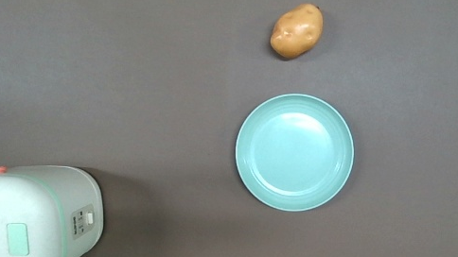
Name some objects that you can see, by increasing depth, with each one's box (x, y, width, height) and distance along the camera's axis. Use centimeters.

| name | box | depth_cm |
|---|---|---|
| brown potato | [270, 4, 53, 55] | 55.9 |
| light blue plate | [236, 94, 118, 118] | 62.8 |

